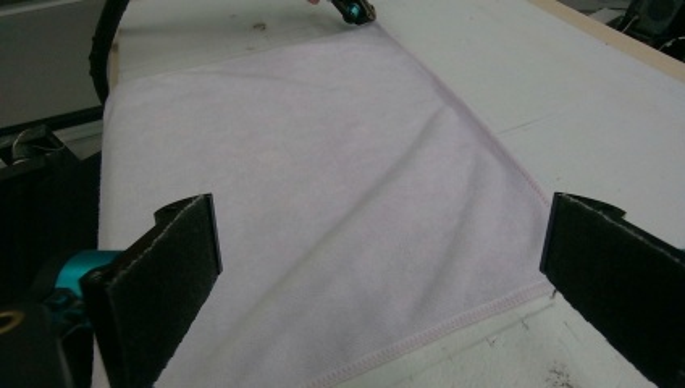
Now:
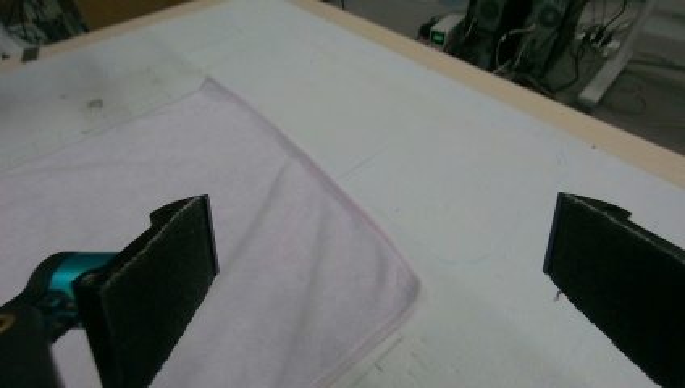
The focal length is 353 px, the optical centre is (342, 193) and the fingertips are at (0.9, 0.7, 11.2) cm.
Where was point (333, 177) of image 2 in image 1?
[491, 129]
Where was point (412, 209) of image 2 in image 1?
[577, 180]
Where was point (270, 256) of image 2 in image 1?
[419, 189]
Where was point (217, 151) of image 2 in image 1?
[370, 84]
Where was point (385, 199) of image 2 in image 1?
[546, 164]
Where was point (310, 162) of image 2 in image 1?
[467, 111]
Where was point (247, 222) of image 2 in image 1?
[397, 154]
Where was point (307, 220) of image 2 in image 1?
[459, 166]
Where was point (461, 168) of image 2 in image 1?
[638, 152]
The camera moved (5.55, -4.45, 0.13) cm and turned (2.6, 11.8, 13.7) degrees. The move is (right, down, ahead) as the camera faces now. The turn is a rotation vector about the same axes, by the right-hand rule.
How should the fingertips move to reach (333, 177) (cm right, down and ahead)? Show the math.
In image 1: (491, 129)
Lens distortion: small
With the camera's turn undone = (491, 129) rotated by (-2.6, -11.8, -13.7) degrees = (395, 126)
Disparity in x = 395 - 333 = 62 px
Pixels from centre = 395 - 342 = 53 px
Depth = (focal length × move right - pixels from centre × move ahead) / disparity = (353 × 5.55 - 53 × 0.13) / 62 = (1959.15 - 6.89) / 62 = 1952.26 / 62 = 31.5 cm
Right of the camera = (x - centre x) × depth / focal length = (333 - 342) × 31.5 / 353 = -0.8 cm
Down from the camera = (y - centre y) × depth / focal length = (177 - 193) × 31.5 / 353 = -1.4 cm
From the fingertips = (right, down, depth) - fingertips = (-0.8, -1.4, 31.5) - (0.9, 0.7, 11.2) = (-1.7, -2.1, 20.3) cm
Between the fingers? no
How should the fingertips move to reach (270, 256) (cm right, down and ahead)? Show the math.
In image 1: (419, 189)
Lens distortion: small
With the camera's turn undone = (419, 189) rotated by (-2.6, -11.8, -13.7) degrees = (345, 196)
Disparity in x = 345 - 270 = 75 px
Pixels from centre = 345 - 342 = 3 px
Depth = (focal length × move right - pixels from centre × move ahead) / disparity = (353 × 5.55 - 3 × 0.13) / 75 = (1959.15 - 0.39) / 75 = 1958.76 / 75 = 26.1 cm
Right of the camera = (x - centre x) × depth / focal length = (270 - 342) × 26.1 / 353 = -5.3 cm
Down from the camera = (y - centre y) × depth / focal length = (256 - 193) × 26.1 / 353 = 4.7 cm
From the fingertips = (right, down, depth) - fingertips = (-5.3, 4.7, 26.1) - (0.9, 0.7, 11.2) = (-6.2, 4.0, 14.9) cm
Between the fingers? no
